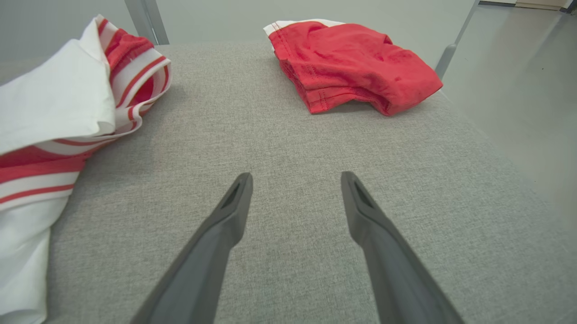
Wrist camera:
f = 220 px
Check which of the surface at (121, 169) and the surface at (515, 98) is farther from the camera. the surface at (515, 98)
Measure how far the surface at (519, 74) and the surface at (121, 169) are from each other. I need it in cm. roughly 265.8 cm
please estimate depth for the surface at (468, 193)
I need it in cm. roughly 18.5 cm
